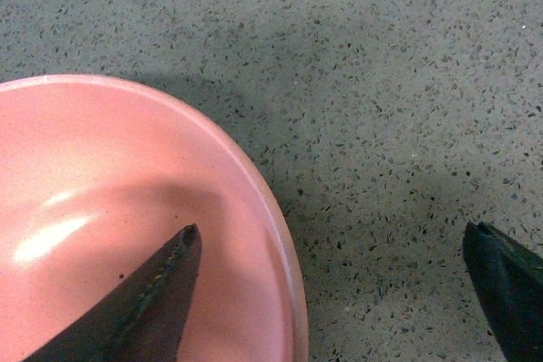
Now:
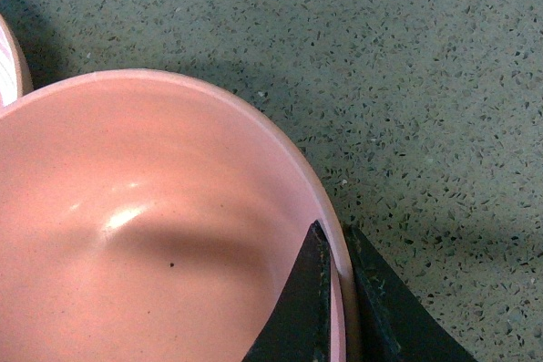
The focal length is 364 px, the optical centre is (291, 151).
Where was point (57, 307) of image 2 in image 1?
out of view
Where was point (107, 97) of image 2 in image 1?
moved
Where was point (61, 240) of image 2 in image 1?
out of view
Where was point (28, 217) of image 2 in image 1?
out of view
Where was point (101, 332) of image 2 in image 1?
out of view
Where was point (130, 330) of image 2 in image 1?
out of view
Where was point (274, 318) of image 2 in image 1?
on the gripper
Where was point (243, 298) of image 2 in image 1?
out of view
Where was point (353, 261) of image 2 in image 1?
on the gripper
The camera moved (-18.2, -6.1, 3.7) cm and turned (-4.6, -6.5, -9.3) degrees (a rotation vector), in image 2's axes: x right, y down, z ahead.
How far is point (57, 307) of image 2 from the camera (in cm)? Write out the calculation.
Match in image 1: out of view, so can't triangulate
Depth by eye ≈ 12.9 cm
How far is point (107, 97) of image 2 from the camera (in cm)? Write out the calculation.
Match in image 1: it moved, so can't triangulate
Depth by eye ≈ 10.4 cm
